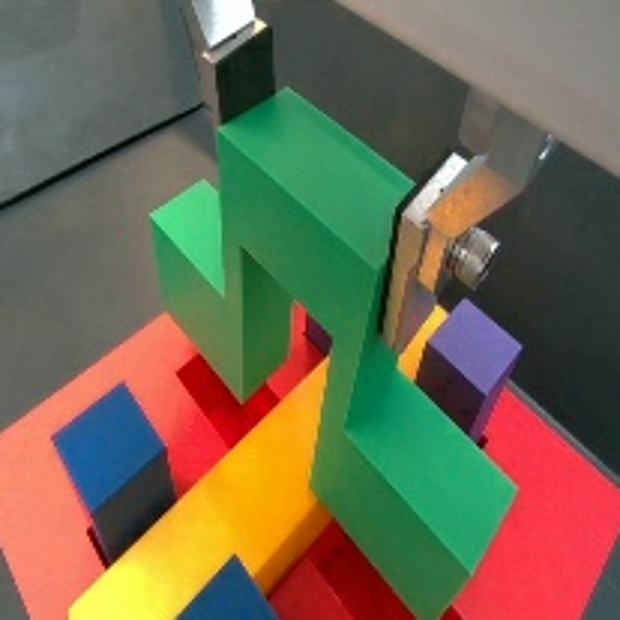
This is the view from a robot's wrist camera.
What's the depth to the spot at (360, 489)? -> ~15.3 centimeters.
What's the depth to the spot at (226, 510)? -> ~18.1 centimeters.
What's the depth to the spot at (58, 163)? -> ~41.5 centimeters.
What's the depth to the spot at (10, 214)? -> ~38.9 centimeters.
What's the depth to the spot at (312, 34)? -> ~39.0 centimeters.
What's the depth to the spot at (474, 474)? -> ~14.4 centimeters.
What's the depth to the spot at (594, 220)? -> ~27.7 centimeters.
